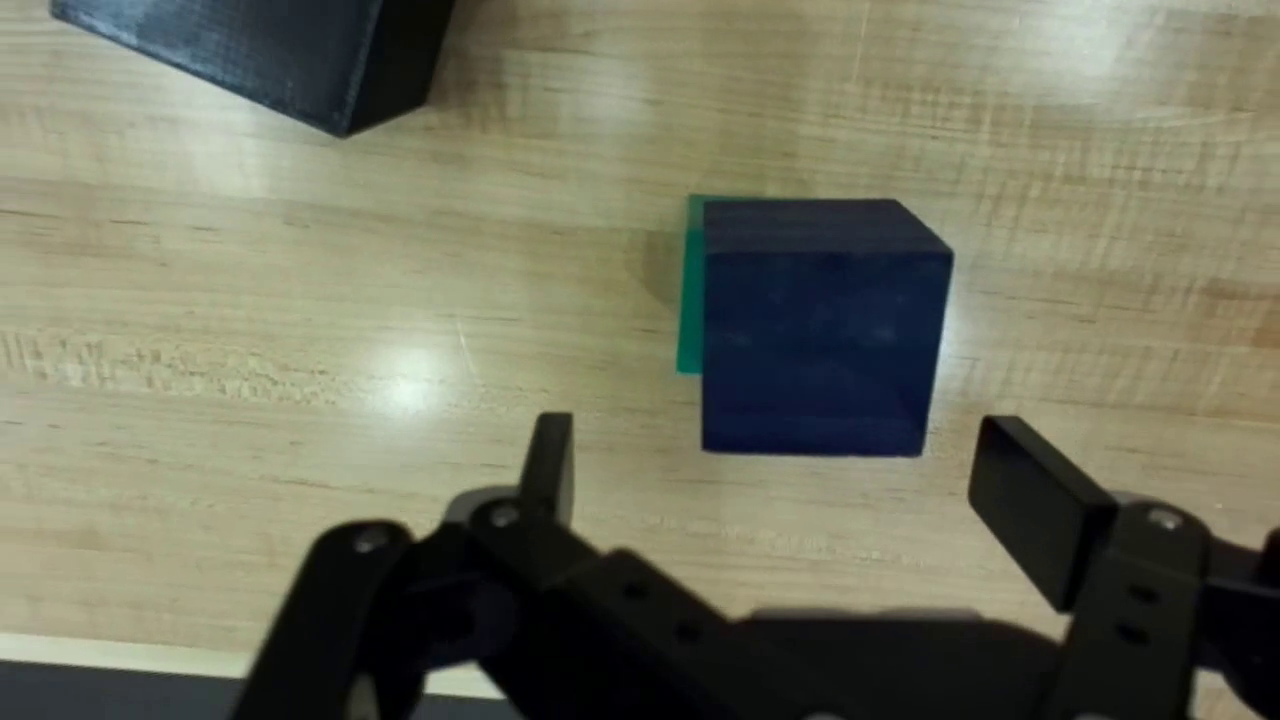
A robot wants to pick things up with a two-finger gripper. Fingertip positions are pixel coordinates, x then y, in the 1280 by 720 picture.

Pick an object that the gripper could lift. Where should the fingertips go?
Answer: [[641, 324], [954, 314]]

